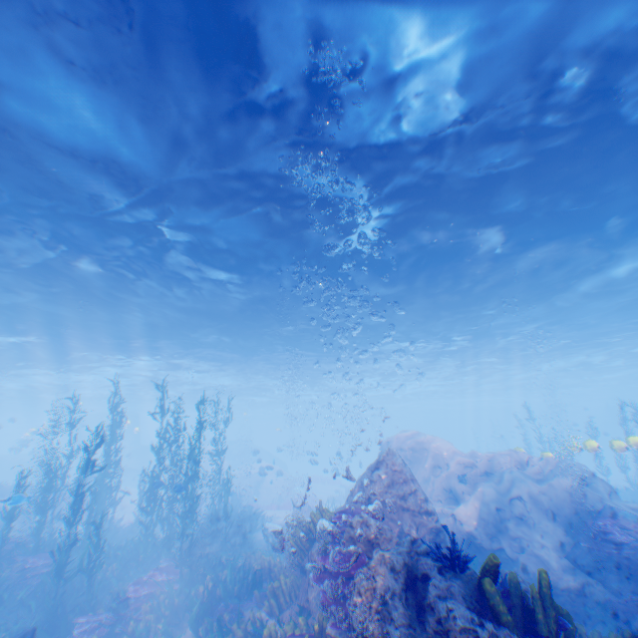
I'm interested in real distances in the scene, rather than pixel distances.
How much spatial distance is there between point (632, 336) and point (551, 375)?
17295 millimetres

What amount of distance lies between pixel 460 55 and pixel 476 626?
10012 mm

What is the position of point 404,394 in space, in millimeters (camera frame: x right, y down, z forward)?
(14320, 12645, 53594)

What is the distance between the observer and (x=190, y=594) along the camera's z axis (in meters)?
9.70

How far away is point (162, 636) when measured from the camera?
866 cm

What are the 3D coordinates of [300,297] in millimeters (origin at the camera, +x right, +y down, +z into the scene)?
(-1031, -1198, 17828)

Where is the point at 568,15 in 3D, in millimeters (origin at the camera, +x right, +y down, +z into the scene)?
(5039, -6126, 6438)

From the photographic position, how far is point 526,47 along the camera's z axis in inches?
273

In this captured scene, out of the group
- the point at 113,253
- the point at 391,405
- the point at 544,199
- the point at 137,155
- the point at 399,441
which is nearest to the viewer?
the point at 137,155

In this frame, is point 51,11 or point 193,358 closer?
point 51,11

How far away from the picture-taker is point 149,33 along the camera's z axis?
6410mm

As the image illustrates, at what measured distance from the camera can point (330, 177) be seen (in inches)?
395

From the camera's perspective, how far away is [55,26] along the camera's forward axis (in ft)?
20.5

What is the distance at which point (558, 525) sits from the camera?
11.9 m

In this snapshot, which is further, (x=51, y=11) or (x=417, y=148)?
(x=417, y=148)

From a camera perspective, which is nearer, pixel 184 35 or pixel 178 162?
pixel 184 35

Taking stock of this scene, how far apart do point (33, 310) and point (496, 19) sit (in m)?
23.4

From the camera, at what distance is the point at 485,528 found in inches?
463

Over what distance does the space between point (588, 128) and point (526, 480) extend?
12755 millimetres

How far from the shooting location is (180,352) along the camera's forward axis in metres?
26.3

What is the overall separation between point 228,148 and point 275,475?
33865mm

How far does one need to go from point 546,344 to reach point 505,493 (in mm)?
21229

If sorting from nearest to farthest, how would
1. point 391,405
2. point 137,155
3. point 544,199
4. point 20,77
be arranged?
point 20,77, point 137,155, point 544,199, point 391,405
